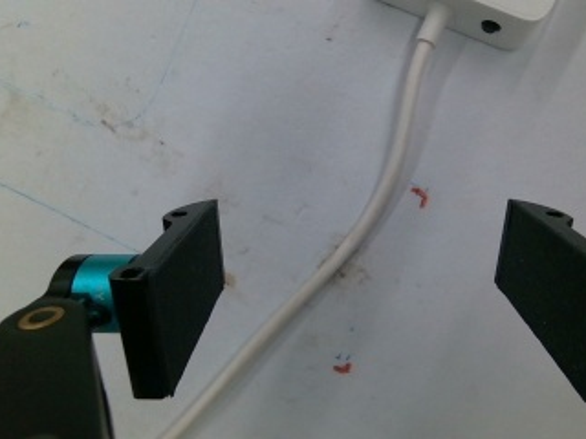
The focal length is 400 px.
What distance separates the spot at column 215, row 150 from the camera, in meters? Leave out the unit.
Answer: 0.216
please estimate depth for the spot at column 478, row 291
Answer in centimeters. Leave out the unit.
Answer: 19.0
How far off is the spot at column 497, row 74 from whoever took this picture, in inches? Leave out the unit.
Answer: 7.4
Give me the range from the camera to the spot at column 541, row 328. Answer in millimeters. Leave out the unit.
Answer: 87
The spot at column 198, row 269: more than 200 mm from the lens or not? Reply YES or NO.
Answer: NO.
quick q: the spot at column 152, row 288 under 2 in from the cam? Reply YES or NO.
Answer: NO.
